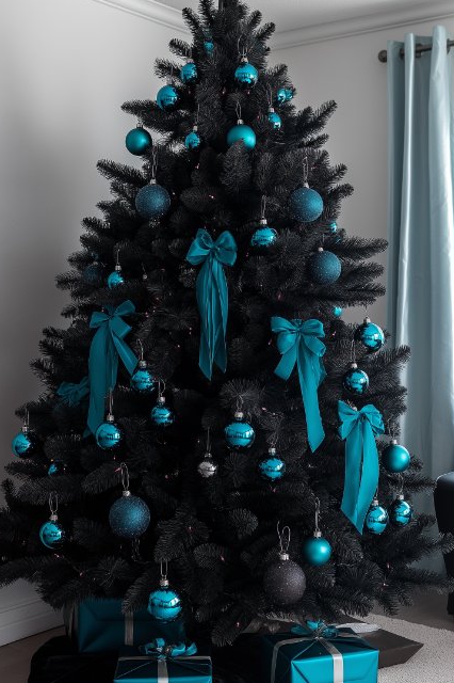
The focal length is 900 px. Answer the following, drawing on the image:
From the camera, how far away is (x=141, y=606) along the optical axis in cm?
270

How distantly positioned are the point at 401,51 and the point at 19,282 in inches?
78.9

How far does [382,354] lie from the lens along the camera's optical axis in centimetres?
287

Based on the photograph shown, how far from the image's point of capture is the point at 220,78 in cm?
279

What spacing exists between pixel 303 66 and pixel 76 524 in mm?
2687

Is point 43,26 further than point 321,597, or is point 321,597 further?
point 43,26

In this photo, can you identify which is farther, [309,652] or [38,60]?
[38,60]

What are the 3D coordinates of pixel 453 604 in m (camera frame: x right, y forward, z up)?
(0.85, 3.42, -0.99)

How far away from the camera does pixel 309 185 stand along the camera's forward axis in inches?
112

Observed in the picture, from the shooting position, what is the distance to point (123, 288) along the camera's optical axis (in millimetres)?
2745

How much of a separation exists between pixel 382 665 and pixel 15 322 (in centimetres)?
179

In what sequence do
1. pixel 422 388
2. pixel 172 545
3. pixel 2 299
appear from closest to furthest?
1. pixel 172 545
2. pixel 2 299
3. pixel 422 388

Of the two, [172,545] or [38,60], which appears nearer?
[172,545]

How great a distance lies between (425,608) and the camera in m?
3.65

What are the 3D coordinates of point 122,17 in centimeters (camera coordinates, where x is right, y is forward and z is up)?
(-45, 383, 138)

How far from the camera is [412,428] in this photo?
157 inches

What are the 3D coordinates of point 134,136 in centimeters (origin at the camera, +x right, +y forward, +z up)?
(-29, 287, 66)

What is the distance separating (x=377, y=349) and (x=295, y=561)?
684mm

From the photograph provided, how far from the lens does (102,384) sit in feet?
9.12

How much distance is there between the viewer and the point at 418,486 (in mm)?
2956

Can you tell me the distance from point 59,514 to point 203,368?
707mm

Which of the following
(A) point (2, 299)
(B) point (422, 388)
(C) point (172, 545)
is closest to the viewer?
(C) point (172, 545)

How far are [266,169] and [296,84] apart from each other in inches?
78.5
